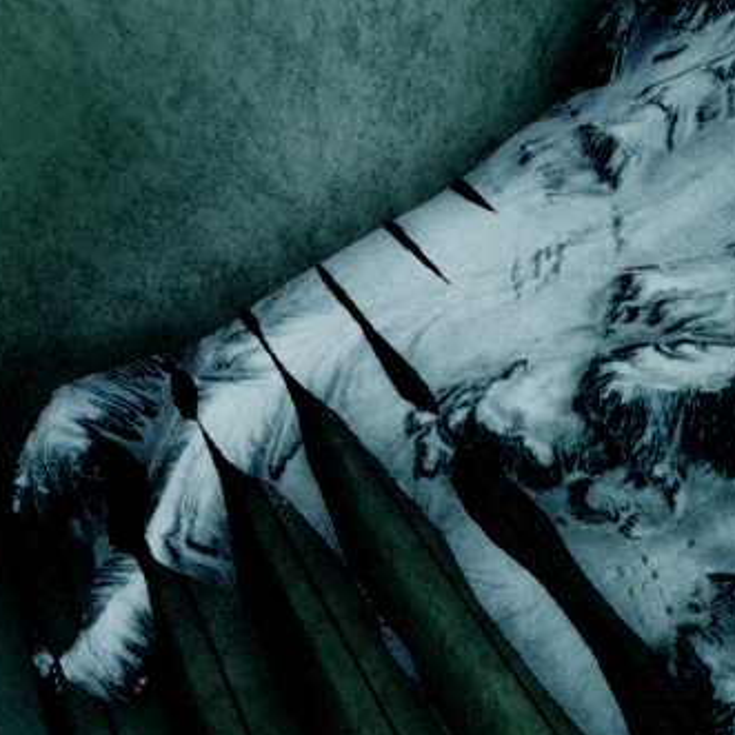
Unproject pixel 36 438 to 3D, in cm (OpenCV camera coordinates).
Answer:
(-70, 15, 165)

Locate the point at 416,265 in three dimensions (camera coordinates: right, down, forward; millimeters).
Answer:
(127, -246, 1713)

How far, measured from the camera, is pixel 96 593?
152 cm

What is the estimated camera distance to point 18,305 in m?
1.53

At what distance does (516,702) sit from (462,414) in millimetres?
526

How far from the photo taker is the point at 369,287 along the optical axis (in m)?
1.72

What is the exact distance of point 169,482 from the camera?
1.57 metres

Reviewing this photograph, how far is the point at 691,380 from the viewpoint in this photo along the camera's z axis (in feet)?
3.73

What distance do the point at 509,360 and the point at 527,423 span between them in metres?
0.18

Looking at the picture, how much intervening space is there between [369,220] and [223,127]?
45 cm

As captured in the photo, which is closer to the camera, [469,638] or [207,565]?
[469,638]

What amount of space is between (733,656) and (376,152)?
1.27m

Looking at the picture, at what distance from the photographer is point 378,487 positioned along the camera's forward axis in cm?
143

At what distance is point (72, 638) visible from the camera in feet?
4.78

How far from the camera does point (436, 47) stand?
62.1 inches

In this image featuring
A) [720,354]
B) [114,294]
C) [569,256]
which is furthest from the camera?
[114,294]

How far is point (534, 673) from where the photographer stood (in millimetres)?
1172

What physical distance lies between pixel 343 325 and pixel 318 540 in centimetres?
50

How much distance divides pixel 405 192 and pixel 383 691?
3.78 ft

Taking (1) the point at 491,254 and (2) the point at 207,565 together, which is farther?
(1) the point at 491,254

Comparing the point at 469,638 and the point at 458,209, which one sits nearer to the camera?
the point at 469,638

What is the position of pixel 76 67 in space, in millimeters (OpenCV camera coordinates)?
(-484, -511, 1296)

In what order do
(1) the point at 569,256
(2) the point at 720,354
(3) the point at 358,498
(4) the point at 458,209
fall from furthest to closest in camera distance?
(4) the point at 458,209, (1) the point at 569,256, (3) the point at 358,498, (2) the point at 720,354
